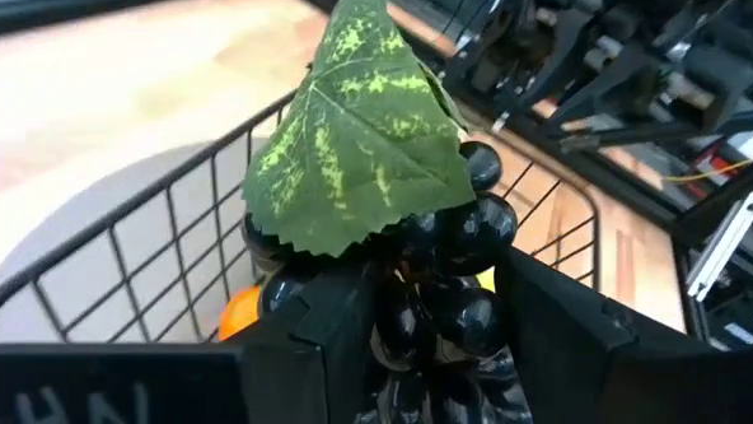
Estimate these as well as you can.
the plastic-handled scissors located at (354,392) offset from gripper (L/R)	not found
